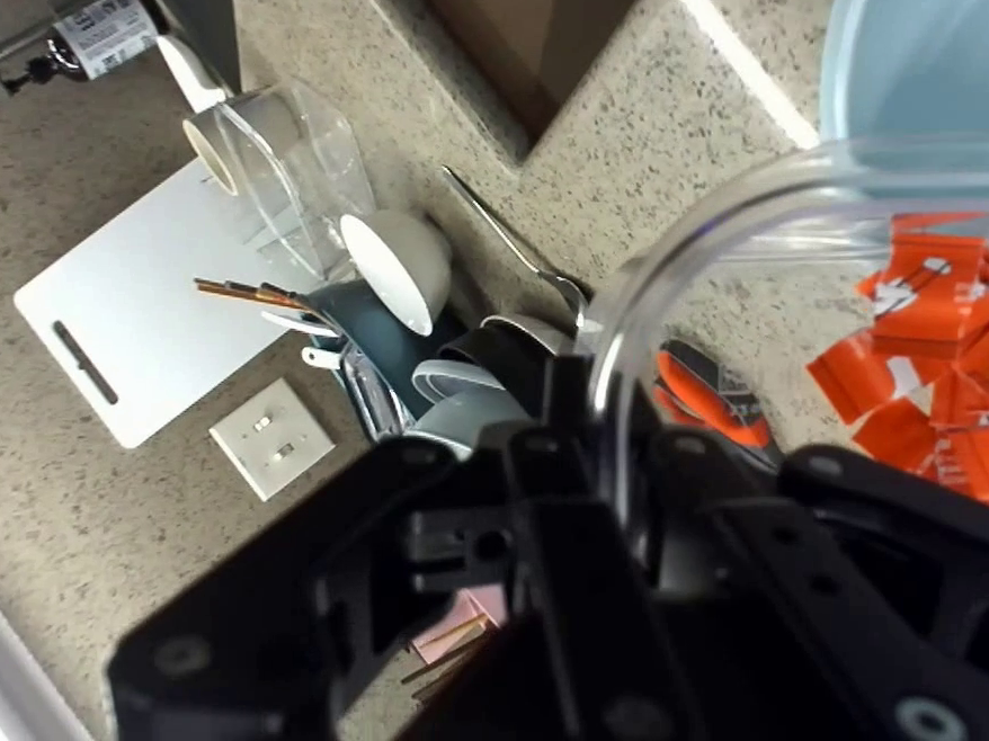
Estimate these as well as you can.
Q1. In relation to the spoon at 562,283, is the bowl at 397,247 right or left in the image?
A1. Left.

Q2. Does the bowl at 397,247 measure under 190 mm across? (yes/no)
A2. Yes.

